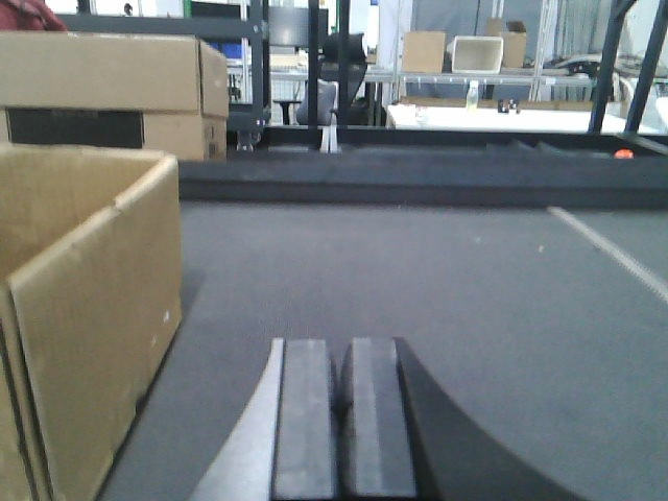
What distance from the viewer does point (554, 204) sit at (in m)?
1.014

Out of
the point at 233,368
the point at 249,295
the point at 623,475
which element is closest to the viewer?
the point at 623,475

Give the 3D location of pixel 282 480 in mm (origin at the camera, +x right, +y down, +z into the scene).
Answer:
(-7, 36, 76)

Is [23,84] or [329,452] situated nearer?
[329,452]

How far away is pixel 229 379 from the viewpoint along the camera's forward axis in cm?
49.8

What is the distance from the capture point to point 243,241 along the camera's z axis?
818 mm

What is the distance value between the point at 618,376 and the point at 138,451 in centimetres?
45.2

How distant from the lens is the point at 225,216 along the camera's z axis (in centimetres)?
91.6

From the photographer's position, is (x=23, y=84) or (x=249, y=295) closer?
(x=249, y=295)

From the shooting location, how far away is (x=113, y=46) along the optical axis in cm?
91.6

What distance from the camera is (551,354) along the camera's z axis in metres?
0.552

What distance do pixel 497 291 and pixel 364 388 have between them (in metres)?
0.624

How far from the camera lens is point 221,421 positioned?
0.446 metres

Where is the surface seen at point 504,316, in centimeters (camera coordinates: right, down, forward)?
(20.5, 10.0, 62.3)

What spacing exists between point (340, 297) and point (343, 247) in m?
0.164

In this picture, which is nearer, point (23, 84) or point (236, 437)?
point (236, 437)

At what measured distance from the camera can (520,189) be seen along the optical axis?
0.998 meters

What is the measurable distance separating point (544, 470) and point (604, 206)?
74.8 centimetres

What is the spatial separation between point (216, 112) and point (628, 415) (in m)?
0.894

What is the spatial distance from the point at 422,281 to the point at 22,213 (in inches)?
18.99

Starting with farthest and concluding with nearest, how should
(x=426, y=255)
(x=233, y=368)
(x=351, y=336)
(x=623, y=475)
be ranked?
(x=426, y=255), (x=351, y=336), (x=233, y=368), (x=623, y=475)

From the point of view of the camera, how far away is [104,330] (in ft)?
1.181

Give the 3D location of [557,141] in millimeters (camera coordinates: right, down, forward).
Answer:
(843, -347, 1955)
